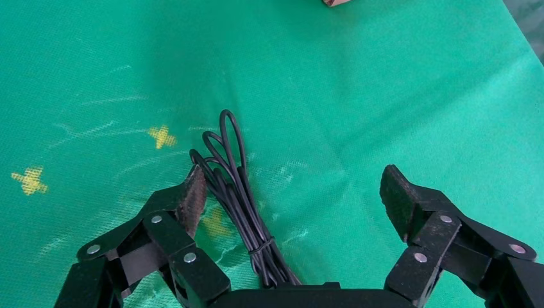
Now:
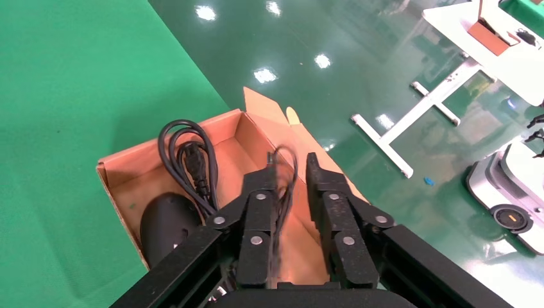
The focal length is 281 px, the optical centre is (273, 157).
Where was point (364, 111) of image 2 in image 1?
out of view
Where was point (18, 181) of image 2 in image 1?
out of view
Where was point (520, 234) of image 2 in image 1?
out of view
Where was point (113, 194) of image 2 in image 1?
out of view
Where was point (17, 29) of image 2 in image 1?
out of view
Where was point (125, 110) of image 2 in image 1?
out of view
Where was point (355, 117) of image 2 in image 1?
out of view
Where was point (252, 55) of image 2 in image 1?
out of view
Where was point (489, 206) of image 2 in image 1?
out of view
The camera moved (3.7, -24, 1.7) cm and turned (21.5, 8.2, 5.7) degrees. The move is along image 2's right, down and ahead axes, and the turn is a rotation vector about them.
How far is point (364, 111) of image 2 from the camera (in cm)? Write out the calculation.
Match in image 1: out of view, so can't triangulate
Depth ~ 188.1 cm
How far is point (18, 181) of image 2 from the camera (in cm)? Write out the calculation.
Match in image 1: out of view, so can't triangulate
Depth ~ 27.4 cm
